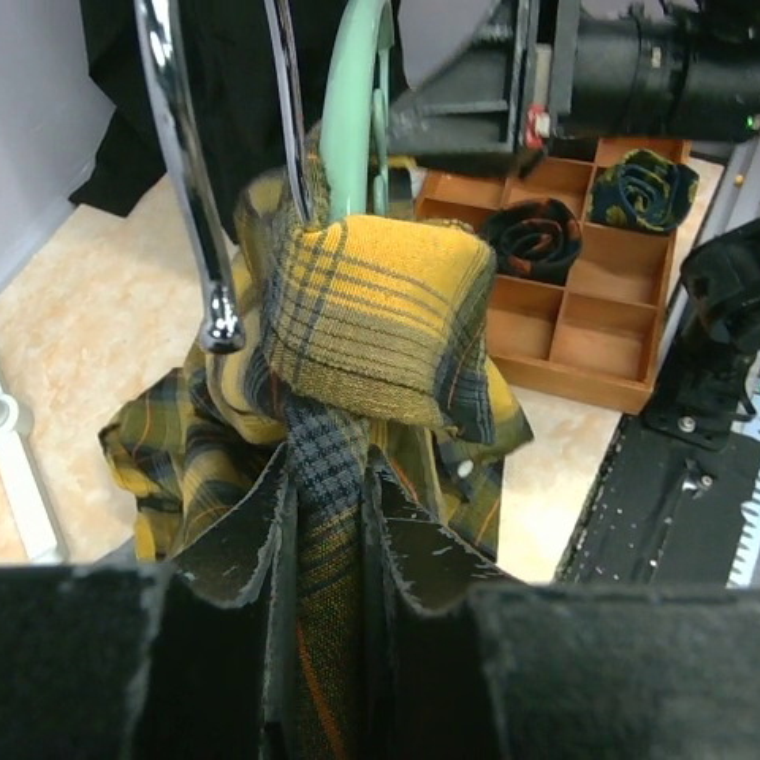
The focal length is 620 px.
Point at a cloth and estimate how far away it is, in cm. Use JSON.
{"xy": [643, 193], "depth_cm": 63.0}
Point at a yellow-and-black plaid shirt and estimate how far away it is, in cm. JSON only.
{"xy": [361, 307], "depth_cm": 10.9}
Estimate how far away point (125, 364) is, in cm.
68.8
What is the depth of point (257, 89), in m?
0.498
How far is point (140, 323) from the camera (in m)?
0.712
